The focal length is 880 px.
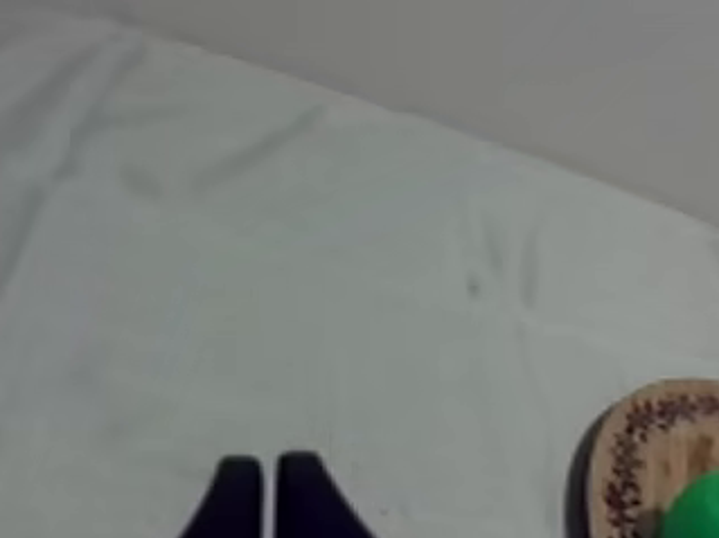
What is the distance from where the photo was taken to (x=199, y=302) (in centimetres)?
43.2

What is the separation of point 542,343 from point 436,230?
0.349ft

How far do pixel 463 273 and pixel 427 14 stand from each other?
0.765 feet

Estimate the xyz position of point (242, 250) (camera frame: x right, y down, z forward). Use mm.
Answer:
(-64, -10, 477)

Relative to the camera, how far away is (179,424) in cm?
36.3

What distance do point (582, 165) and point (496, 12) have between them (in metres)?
0.153

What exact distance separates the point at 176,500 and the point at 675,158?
0.550 meters

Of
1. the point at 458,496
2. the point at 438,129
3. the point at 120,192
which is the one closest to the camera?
the point at 458,496

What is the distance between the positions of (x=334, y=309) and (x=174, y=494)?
160 millimetres

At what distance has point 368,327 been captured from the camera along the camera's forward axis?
46.3 centimetres

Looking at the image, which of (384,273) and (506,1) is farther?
(506,1)

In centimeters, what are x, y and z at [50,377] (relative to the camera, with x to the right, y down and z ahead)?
(-13.4, 4.7, 36.2)

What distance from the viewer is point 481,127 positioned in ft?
2.313

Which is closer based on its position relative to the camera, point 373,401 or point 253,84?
point 373,401

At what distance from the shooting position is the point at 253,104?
614mm

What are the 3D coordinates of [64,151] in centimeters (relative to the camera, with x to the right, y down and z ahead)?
(-17.3, -7.0, 49.1)

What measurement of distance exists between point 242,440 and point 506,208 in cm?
32.3

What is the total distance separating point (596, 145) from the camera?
0.714 meters

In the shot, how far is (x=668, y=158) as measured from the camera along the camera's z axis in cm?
71.6

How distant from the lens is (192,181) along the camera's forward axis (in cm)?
51.4

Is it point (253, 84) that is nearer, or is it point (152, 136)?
point (152, 136)

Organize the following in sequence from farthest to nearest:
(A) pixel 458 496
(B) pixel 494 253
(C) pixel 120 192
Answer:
1. (B) pixel 494 253
2. (C) pixel 120 192
3. (A) pixel 458 496

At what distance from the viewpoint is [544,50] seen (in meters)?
0.671
